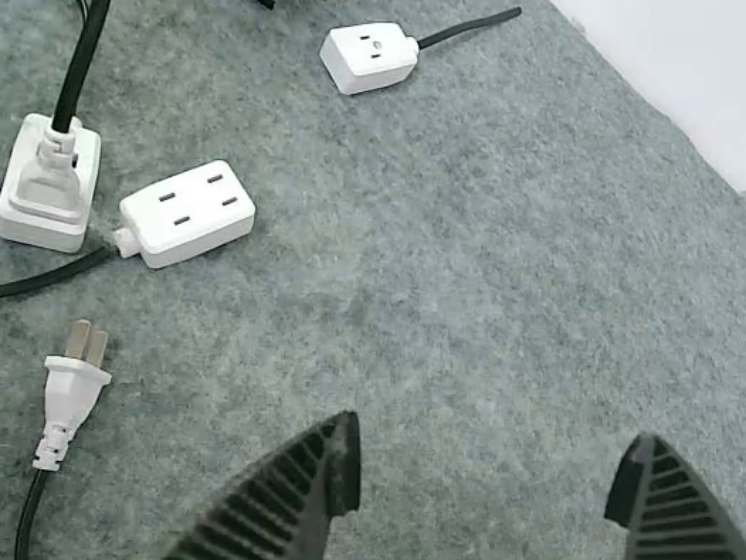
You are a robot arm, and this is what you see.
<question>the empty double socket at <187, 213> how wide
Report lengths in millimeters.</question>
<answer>33 millimeters</answer>
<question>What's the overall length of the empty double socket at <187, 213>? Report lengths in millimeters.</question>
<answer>50 millimeters</answer>
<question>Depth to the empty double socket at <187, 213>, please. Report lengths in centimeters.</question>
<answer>26.1 centimeters</answer>
